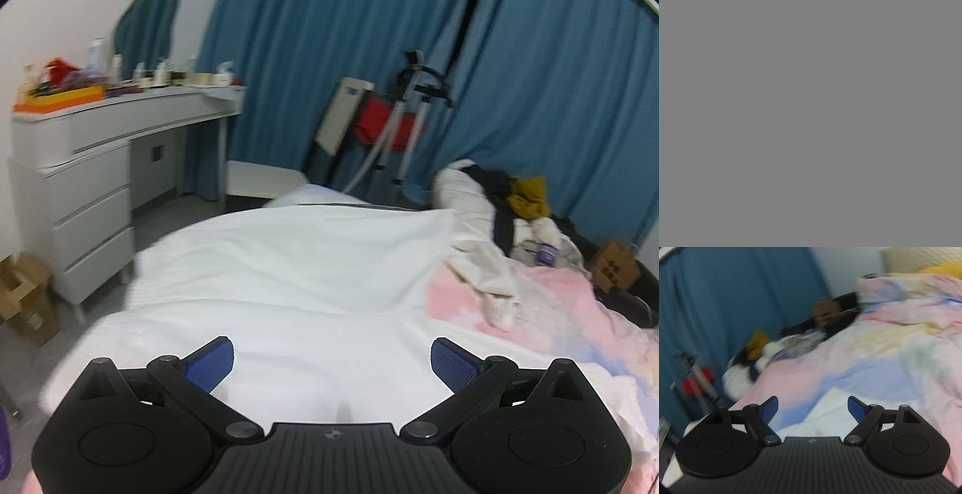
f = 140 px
Which lies at a shorter distance from the camera: point (880, 260) or the garment located at (829, 413)? -> The garment located at (829, 413).
Which object, point (805, 277) or point (790, 406), has more distance to the camera? -> Point (805, 277).
Can you estimate how far point (834, 272) is from the garment located at (829, 413)? -> About 1.81 meters.
Depth reading at point (795, 263)? -> About 1.47 meters.
Give me the depth of point (834, 272). -> About 1.52 meters.
